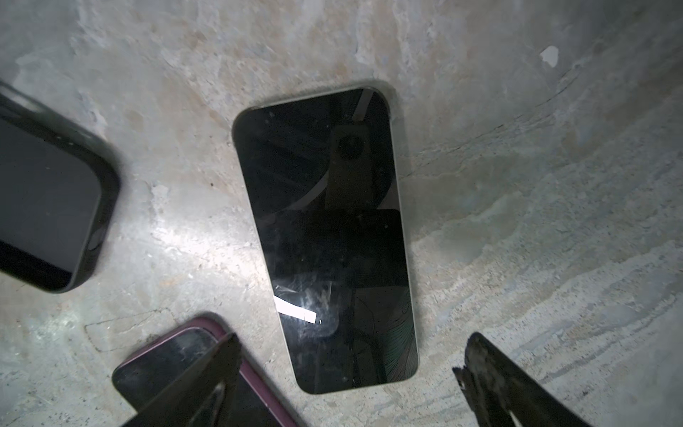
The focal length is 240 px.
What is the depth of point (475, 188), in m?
0.12
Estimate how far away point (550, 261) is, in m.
0.13
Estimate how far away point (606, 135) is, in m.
0.11
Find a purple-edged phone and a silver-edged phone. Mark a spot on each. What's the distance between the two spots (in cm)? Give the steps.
Purple-edged phone: at (166, 365), depth ≈ 13.6 cm
Silver-edged phone: at (324, 228), depth ≈ 11.8 cm
Gap across the image ≈ 11.8 cm
Depth gap = 13.6 − 11.8 = 1.8 cm
Distance = √(gap across the image² + depth gap²) = √(11.8² + 1.8²) = 11.9 cm
